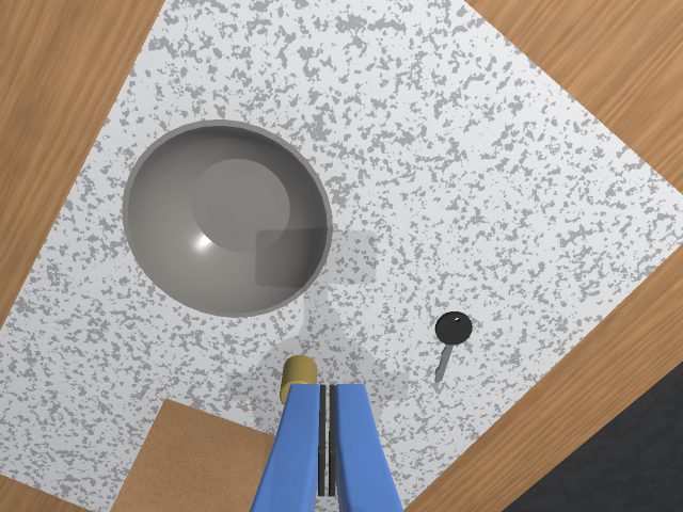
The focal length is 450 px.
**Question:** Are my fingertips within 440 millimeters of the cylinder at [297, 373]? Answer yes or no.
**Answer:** Yes.

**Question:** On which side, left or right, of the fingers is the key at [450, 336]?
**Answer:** Right.

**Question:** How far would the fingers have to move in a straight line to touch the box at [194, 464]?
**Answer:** 222 millimeters.

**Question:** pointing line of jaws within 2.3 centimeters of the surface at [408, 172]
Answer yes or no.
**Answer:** No.

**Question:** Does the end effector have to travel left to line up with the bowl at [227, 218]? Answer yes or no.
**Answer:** Yes.

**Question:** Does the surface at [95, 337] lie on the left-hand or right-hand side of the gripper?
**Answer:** Left.

